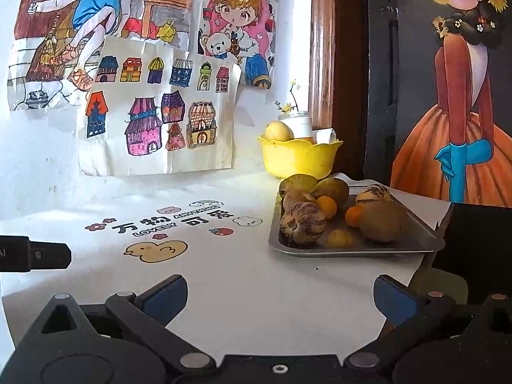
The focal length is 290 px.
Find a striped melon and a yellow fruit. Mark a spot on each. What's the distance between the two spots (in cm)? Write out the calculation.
Striped melon: pixel (301, 225), depth ≈ 31.7 cm
Yellow fruit: pixel (279, 131), depth ≈ 61.8 cm
Difference in the image plane ≈ 18.9 cm
Depth difference = 61.8 - 31.7 = 30.1 cm
Distance = √(difference in the image plane² + depth difference²) = √(18.9² + 30.1²) = 35.5 cm
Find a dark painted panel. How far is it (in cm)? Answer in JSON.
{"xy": [458, 95], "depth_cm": 83.3}
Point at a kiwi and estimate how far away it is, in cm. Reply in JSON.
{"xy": [383, 221], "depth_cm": 31.6}
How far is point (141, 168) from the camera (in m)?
0.50
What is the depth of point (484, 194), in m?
0.91
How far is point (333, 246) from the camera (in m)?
0.30
